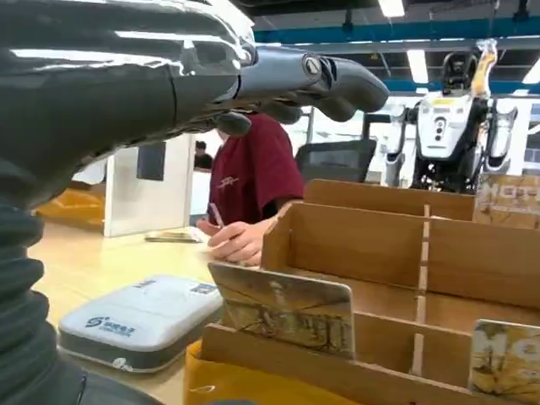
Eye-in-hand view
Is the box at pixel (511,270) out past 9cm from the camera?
yes
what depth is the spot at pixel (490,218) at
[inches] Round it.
9in
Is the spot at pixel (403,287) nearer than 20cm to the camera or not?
no
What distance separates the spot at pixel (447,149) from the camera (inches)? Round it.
64in
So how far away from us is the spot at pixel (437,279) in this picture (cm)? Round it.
23cm
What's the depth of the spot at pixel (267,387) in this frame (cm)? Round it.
15cm
